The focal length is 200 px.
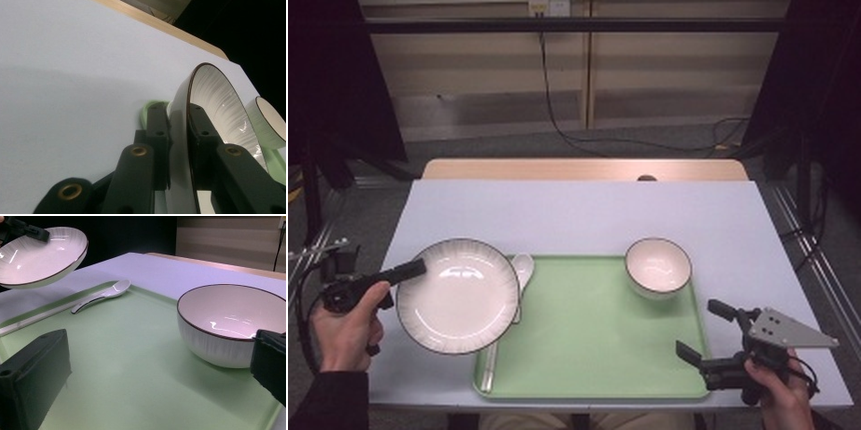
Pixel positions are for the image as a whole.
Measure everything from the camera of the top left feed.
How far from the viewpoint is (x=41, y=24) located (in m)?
0.261

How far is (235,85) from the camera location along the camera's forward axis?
0.586 m

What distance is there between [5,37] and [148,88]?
18.9 cm

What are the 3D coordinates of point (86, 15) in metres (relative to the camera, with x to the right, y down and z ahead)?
(-0.091, -0.147, 0.329)

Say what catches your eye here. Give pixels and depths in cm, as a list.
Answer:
- plate [218, 95]: 18.9 cm

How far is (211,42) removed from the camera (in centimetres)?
139.6

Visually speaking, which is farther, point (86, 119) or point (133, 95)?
point (133, 95)

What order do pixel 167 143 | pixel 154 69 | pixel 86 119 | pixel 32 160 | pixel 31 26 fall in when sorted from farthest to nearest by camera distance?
1. pixel 154 69
2. pixel 31 26
3. pixel 86 119
4. pixel 32 160
5. pixel 167 143

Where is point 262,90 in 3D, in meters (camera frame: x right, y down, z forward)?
(0.681, -0.093, 1.110)

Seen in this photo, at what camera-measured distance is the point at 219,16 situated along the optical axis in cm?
132.9

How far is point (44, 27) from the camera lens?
26.1 cm

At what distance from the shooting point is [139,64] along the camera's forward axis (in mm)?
341

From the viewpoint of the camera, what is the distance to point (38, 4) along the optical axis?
27.8cm

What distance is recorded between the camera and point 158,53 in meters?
0.405

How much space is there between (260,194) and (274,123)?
46.5cm

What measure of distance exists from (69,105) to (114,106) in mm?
56

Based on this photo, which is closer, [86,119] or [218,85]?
[218,85]

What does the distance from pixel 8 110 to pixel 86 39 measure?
0.518 feet
